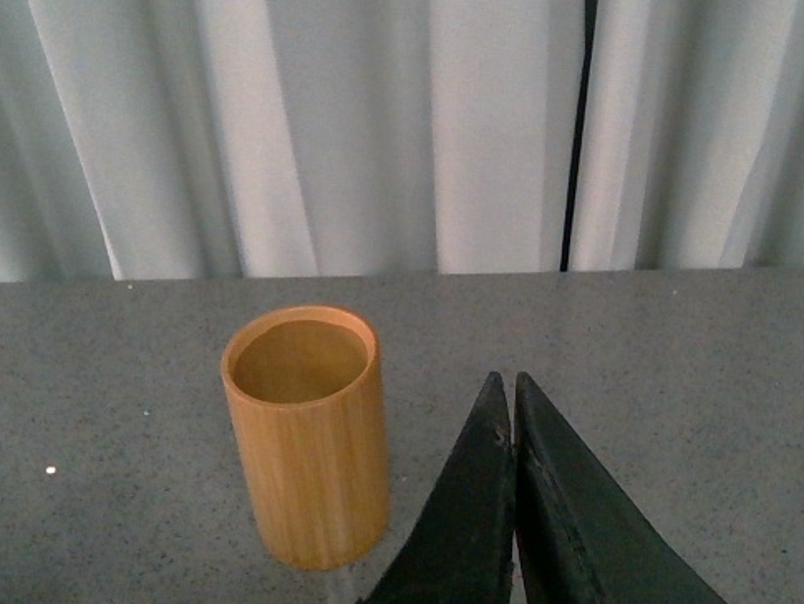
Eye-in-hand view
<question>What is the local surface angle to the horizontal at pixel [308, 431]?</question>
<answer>89 deg</answer>
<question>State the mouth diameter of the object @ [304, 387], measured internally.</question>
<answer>76 millimetres</answer>
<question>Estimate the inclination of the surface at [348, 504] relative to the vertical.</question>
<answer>1 deg</answer>
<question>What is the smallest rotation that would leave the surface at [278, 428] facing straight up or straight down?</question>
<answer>89 deg</answer>
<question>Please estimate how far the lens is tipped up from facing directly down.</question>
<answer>54 deg</answer>
